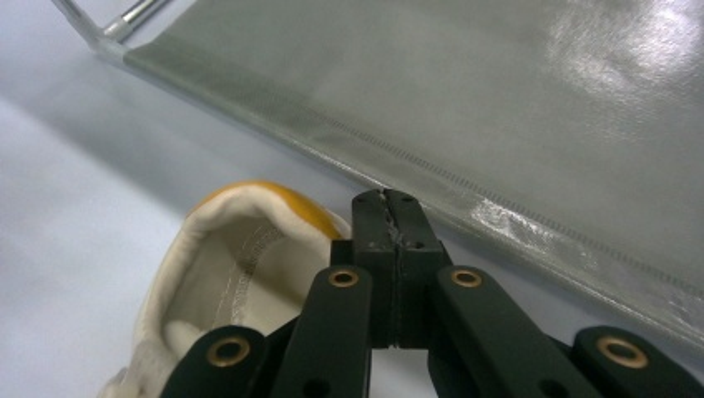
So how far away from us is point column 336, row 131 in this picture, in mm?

Depth: 191 mm.

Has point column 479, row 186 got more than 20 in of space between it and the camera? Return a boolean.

false

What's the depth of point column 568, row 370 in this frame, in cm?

The depth is 5 cm.

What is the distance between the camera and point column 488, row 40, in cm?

It's roughly 21 cm from the lens.

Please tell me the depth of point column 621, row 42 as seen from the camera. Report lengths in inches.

8 in or so.

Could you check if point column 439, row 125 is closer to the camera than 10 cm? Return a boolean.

false

